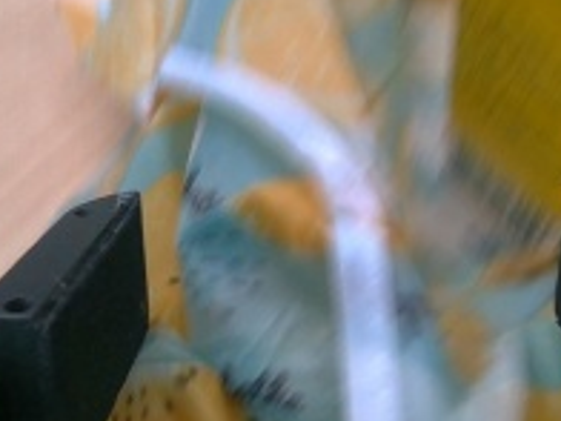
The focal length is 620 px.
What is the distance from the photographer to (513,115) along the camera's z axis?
0.430ft

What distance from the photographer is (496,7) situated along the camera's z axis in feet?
0.38

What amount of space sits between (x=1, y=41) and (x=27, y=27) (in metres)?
0.01

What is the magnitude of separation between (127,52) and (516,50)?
140 mm

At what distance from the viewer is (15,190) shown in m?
0.20

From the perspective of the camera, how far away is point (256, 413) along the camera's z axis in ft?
0.48

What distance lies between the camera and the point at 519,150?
0.14 meters

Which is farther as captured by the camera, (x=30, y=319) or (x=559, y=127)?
(x=559, y=127)

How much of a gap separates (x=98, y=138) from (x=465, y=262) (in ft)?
0.40

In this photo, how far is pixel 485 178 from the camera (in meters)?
0.16

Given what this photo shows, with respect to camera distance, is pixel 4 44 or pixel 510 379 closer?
pixel 510 379

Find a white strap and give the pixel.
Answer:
(356, 267)

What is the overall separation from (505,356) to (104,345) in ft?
0.30

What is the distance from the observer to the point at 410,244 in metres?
0.17

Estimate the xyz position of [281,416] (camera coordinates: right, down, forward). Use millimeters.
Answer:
(0, 47, 143)

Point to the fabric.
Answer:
(284,282)

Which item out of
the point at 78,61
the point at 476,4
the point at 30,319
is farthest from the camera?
the point at 78,61

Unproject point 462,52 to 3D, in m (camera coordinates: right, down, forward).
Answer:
(0.040, -0.034, 0.135)

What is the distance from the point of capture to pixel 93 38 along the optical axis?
22.4 cm
